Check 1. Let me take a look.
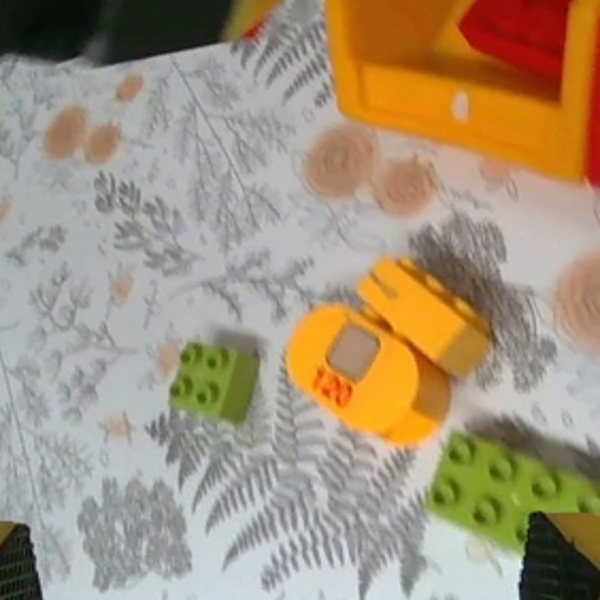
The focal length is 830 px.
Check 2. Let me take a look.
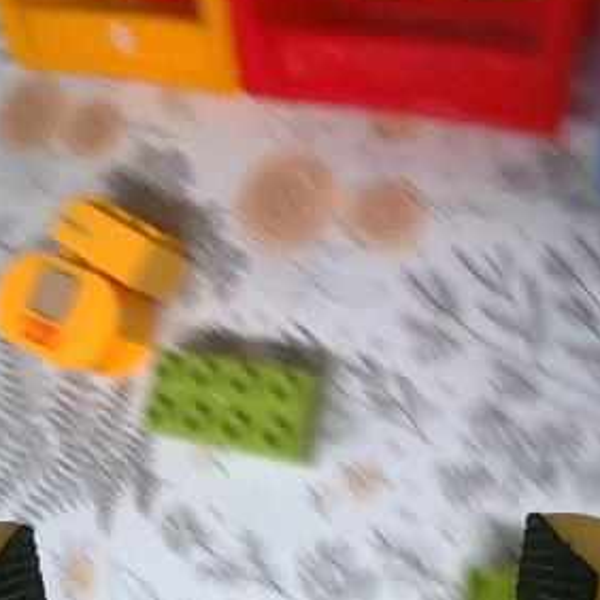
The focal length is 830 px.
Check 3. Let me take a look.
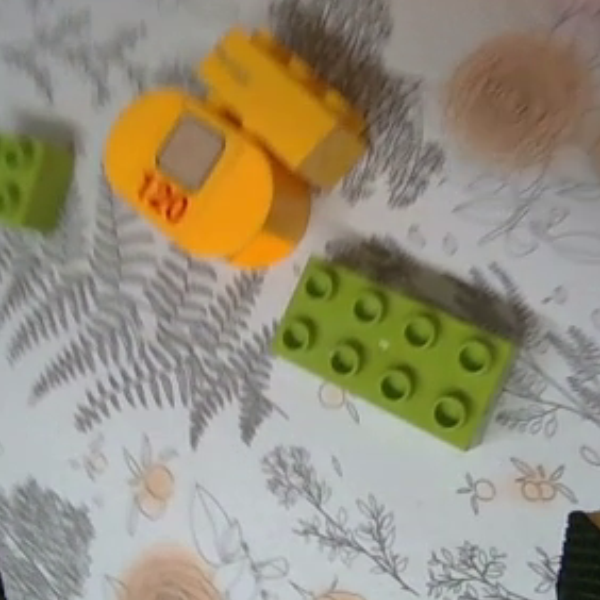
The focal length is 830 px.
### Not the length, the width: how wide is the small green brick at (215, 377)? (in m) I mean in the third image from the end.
My estimate is 0.037 m.

